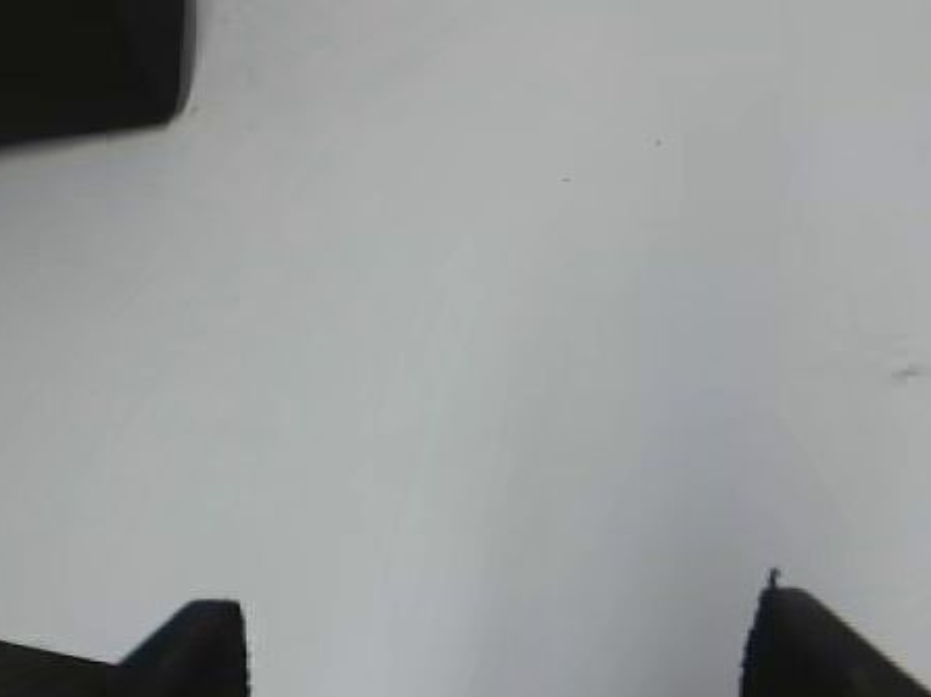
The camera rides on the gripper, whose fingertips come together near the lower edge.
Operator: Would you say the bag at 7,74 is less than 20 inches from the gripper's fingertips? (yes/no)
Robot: yes
